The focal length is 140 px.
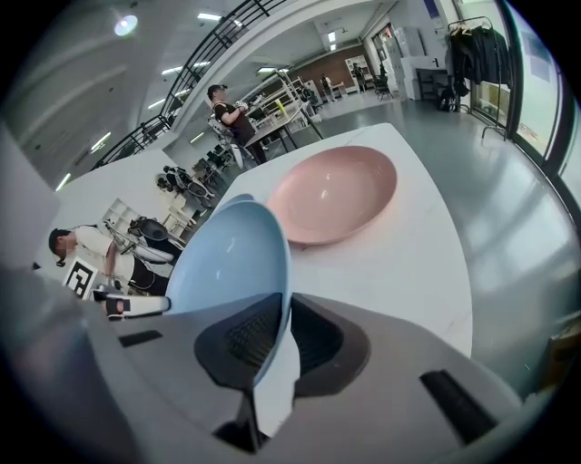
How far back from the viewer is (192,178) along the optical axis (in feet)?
9.360

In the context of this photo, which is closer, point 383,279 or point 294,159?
point 383,279

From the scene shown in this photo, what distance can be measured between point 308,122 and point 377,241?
4.322 m

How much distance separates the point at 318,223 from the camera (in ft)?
0.795

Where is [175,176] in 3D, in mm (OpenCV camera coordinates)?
(-2563, -1183, 2469)

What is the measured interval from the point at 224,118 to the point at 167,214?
2796 millimetres

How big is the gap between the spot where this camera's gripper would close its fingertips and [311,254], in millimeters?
116

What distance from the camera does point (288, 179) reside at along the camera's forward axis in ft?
1.084

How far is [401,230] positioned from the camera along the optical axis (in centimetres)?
16.0

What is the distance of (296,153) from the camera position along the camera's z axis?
1.548 feet

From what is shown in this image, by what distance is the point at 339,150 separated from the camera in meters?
0.282

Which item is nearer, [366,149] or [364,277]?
[364,277]

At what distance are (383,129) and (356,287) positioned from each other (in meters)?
0.441

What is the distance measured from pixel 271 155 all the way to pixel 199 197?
6.895 ft

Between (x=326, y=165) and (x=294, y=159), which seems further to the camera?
(x=294, y=159)

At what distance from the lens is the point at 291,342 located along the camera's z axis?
0.150m

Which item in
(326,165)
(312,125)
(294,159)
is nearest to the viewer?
(326,165)

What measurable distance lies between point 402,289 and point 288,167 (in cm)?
43.7

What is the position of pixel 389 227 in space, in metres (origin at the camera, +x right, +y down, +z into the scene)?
(0.144, -0.002, 0.172)

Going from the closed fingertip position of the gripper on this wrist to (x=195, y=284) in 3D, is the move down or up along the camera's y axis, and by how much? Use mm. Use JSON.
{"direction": "down", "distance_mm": 31}

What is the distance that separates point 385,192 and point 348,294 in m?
0.161

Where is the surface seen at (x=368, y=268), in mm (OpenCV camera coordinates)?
(101, 52, 159)

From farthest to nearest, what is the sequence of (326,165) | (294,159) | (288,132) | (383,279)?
(288,132)
(294,159)
(326,165)
(383,279)

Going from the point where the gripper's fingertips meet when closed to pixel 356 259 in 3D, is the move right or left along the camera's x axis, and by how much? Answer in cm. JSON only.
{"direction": "right", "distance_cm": 9.8}

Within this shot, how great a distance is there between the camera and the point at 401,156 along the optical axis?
224 mm

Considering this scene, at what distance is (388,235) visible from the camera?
0.550ft

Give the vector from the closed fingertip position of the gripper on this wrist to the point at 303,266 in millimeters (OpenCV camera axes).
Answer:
(29, 6, 101)
